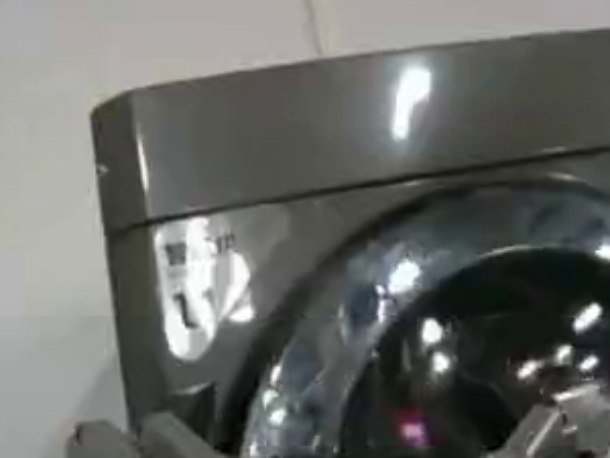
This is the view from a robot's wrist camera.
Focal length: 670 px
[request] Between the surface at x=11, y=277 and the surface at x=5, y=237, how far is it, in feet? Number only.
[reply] 0.3
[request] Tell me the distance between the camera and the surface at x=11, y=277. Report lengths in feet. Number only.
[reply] 4.1
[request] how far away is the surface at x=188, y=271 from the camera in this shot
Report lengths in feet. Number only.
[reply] 2.0
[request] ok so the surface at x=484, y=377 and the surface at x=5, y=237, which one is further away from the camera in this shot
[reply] surface at x=5, y=237
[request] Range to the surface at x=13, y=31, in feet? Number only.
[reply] 4.6
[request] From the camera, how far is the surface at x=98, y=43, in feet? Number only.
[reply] 4.7
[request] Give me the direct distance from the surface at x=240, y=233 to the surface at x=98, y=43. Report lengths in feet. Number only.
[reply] 3.2
